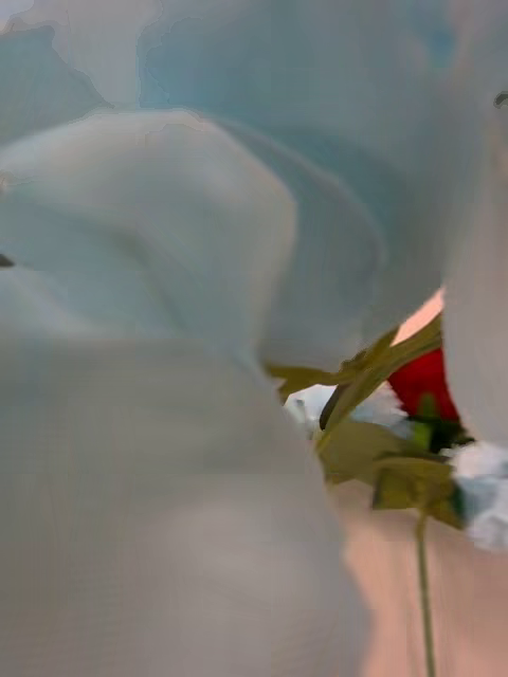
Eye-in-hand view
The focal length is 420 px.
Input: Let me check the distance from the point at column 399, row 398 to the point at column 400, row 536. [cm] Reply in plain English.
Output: The Euclidean distance from the point at column 399, row 398 to the point at column 400, row 536 measures 11.3 centimeters.
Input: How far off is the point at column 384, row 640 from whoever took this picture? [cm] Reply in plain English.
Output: The point at column 384, row 640 lies at roughly 30.8 centimeters from the camera.
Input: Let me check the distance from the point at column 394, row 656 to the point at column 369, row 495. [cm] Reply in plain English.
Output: A string stretched from the point at column 394, row 656 to the point at column 369, row 495 would measure 11.4 centimeters.
